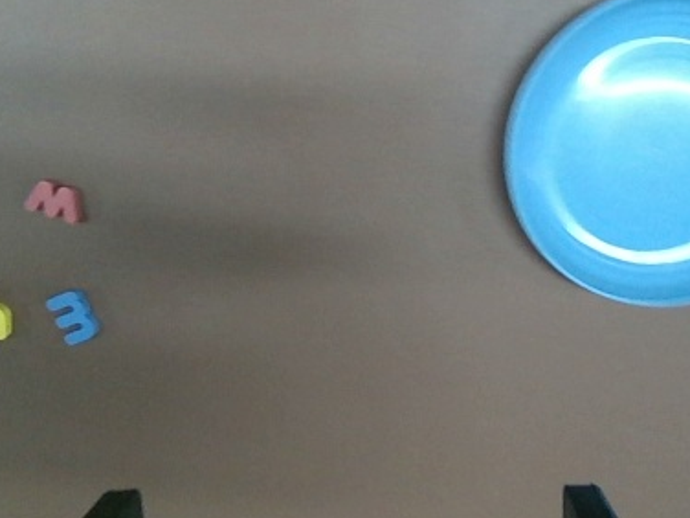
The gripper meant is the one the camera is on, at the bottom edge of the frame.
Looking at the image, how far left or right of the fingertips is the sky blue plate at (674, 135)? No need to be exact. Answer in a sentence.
The side offset from the fingertips to the sky blue plate works out to 186 mm to the right.
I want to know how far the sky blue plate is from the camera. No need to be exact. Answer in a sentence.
Measured from the camera, the sky blue plate is 449 mm away.
